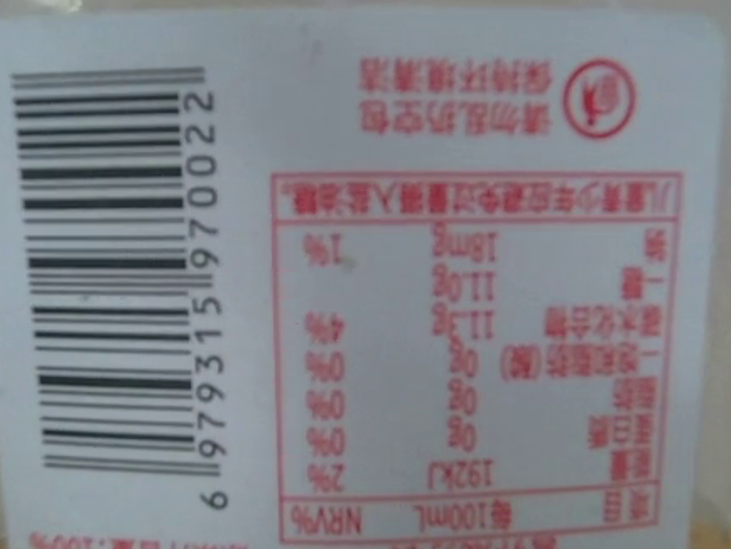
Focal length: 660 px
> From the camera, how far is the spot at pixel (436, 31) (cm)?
4.2 cm or so.
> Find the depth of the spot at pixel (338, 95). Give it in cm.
4.2 cm or so.
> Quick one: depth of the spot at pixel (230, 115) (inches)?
About 1.7 in from the camera.
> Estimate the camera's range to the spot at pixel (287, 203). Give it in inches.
I'd say 1.7 in.
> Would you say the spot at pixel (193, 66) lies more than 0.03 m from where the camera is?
Yes
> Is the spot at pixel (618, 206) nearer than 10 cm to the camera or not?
Yes
